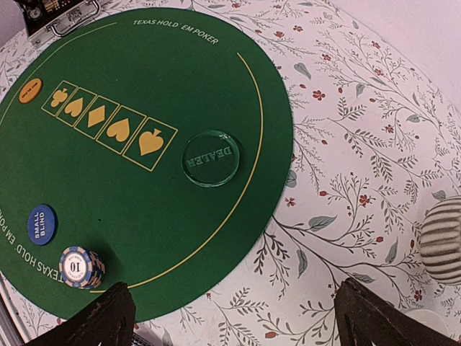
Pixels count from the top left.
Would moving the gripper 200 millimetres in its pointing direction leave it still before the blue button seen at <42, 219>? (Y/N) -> N.
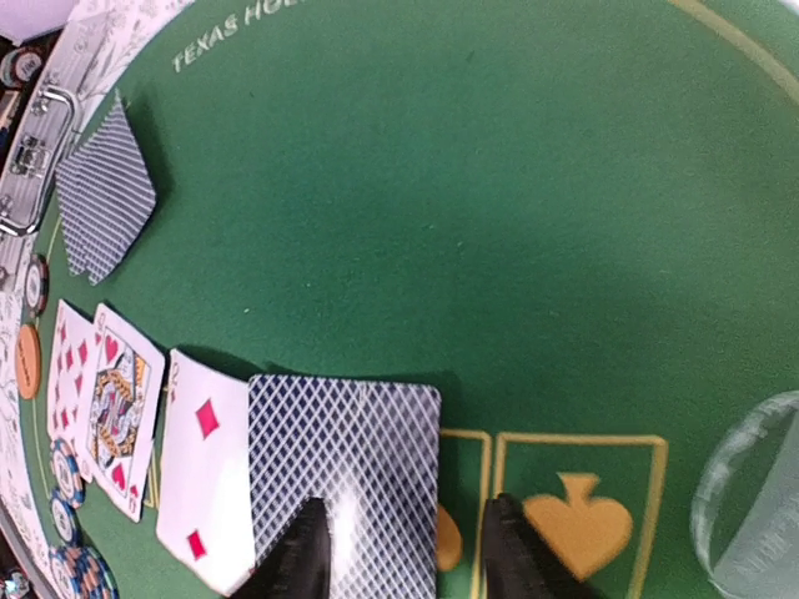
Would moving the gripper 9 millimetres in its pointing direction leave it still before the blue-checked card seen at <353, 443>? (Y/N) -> Y.
